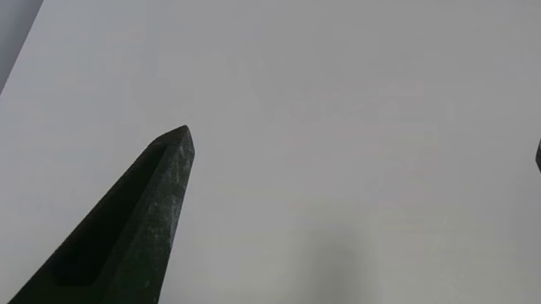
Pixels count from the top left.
**Question:** Based on this photo, what's the distance between the white table near (332, 39) and point (489, 26)? Give it in cm. No need to be exact.
**Answer:** 11

**Question:** how far away is the white table near (332, 39) from the camera in this shot
Give it in cm. No need to be exact.
**Answer:** 32

**Question:** point (368, 47) vs point (20, 282), which is further away
**Answer:** point (368, 47)

**Question:** Report the point-to-point distance between point (20, 282) and point (442, 281). Give it in cm. No need to be exact.
**Answer:** 22

